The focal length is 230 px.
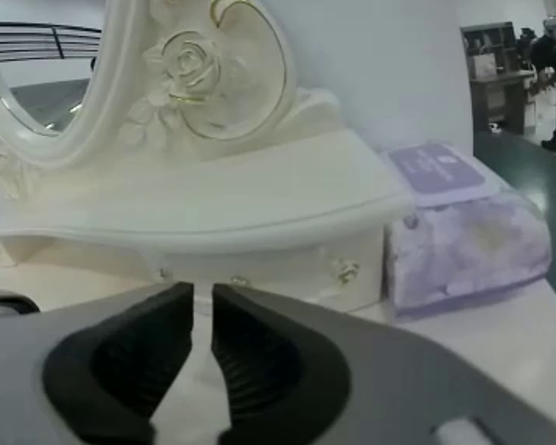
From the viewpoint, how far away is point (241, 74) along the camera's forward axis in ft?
0.596

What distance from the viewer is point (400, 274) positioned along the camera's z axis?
0.136m

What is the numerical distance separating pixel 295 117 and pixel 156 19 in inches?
6.68

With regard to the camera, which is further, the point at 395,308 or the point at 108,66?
the point at 108,66

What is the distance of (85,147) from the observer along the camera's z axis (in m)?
0.227

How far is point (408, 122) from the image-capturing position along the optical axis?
229 mm

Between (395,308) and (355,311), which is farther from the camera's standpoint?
(355,311)

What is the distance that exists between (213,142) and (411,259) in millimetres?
191

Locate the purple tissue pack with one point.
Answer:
(466,224)

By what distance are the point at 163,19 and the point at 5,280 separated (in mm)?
500

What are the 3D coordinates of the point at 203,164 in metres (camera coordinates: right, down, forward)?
(-0.078, -0.061, 0.237)

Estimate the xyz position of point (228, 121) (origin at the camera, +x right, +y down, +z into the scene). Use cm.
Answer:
(-4.4, -9.7, 20.9)

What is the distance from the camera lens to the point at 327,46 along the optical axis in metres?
0.190

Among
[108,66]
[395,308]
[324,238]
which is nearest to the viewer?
[324,238]

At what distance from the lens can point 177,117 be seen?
8.26 inches

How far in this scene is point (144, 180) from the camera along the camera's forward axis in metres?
0.256

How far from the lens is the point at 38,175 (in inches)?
11.01

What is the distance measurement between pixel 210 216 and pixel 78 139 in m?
0.252
